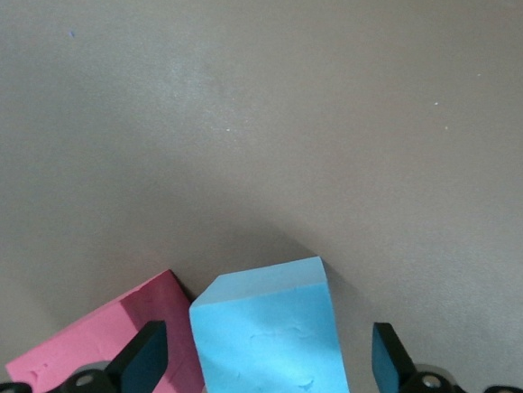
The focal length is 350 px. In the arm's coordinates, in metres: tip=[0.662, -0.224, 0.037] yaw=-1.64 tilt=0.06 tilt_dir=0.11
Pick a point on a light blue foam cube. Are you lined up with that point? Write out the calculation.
Light blue foam cube: at (270, 351)
Where the gripper would land: (269, 342)
Error right in the picture ≈ 0.002 m
Error up in the picture ≈ 0.003 m
Picture right, in the arm's axes = (cos(yaw), sin(yaw)) = (cos(-1.64), sin(-1.64)) = (-0.069, -0.998)
Picture up, in the arm's axes = (-sin(yaw), cos(yaw)) = (0.998, -0.069)
Move = error right × picture right + error up × picture up = 0.002 × (-0.069, -0.998) + 0.003 × (0.998, -0.069) = (0.003, -0.002) m
Goal = tip + move = (0.662, -0.224) + (0.003, -0.002) = (0.665, -0.226) m
Length of the move = √(0.003² + (-0.002)²) = 0.004 m
Lined up (within 0.02 m)? 0.004 < 0.02, so yes
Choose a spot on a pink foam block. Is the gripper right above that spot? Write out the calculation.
Pink foam block: at (99, 338)
Where the gripper would land: (269, 342)
Error right in the picture ≈ -0.071 m
Error up in the picture ≈ 0.010 m
Picture right, in the arm's axes = (cos(yaw), sin(yaw)) = (cos(-1.64), sin(-1.64)) = (-0.069, -0.998)
Picture up, in the arm's axes = (-sin(yaw), cos(yaw)) = (0.998, -0.069)
Move = error right × picture right + error up × picture up = -0.071 × (-0.069, -0.998) + 0.010 × (0.998, -0.069) = (0.015, 0.070) m
Goal = tip + move = (0.662, -0.224) + (0.015, 0.070) = (0.677, -0.154) m
Length of the move = √(0.015² + 0.070²) = 0.072 m
Lined up (within 0.02 m)? 0.072 ≥ 0.02, so no
